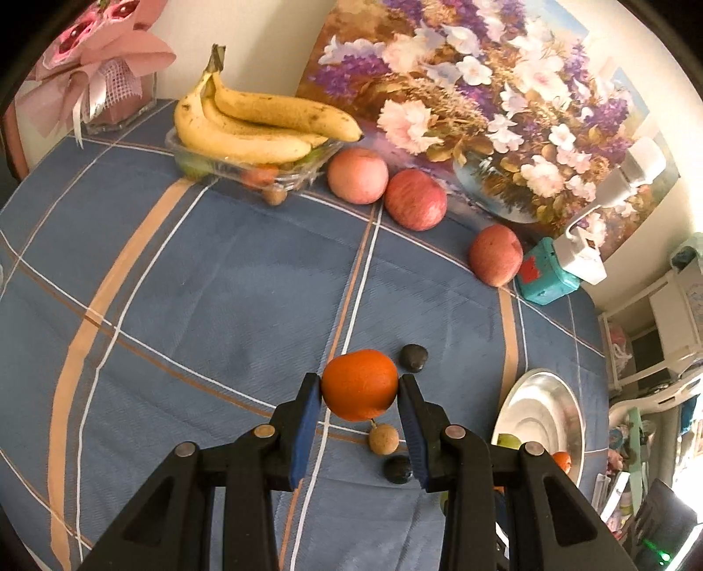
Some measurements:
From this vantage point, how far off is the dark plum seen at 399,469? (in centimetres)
It's roughly 18.6 cm from the lens.
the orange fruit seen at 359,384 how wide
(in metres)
Approximately 0.033 m.
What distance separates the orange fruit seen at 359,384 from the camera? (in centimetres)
Its depth is about 10.8 cm.
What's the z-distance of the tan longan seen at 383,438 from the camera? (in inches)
The tan longan seen at 383,438 sits about 7.5 in away.
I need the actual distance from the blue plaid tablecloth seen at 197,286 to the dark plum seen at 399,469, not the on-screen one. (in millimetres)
~227 mm
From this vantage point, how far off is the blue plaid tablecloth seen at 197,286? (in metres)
Its depth is about 0.205 m.
